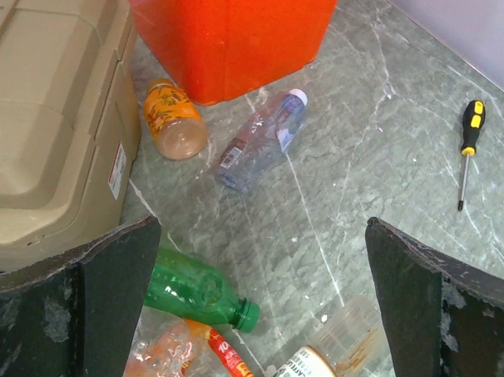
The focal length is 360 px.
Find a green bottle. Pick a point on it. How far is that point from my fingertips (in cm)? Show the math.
Where the fingertips would meet: pixel (261, 223), depth ≈ 14.9 cm
Green bottle: pixel (190, 291), depth ≈ 33.7 cm
Ahead = object depth − fingertip depth = 33.7 − 14.9 = 18.8 cm
Right of the fingertips ≈ -7.5 cm
Down from the fingertips ≈ 8.6 cm
Distance = √(ahead² + right² + down²) = √(18.8² + (-7.5)² + 8.6²) = 22.0 cm
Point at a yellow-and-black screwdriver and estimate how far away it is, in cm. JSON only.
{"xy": [474, 115], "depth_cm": 54.8}
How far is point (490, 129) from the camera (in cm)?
57.6
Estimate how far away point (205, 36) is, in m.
0.41
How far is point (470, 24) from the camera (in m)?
0.67
